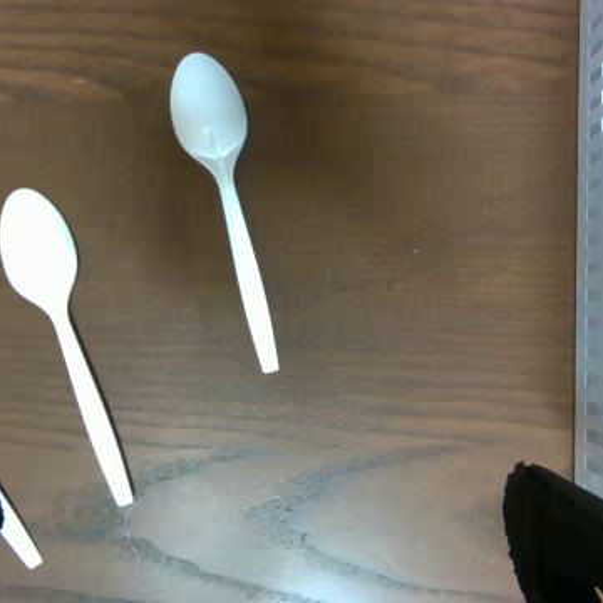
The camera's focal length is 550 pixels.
**Question:** Gripper pointing at the white plastic utensil at [203, 97] with under 0.03 m of offset from its axis?
**Answer:** Nope.

**Question:** How far should the end effector advance along its axis to be level with the white plastic utensil at [203, 97]? Tell me briefly.
**Answer:** 0.225 m in the pointing direction.

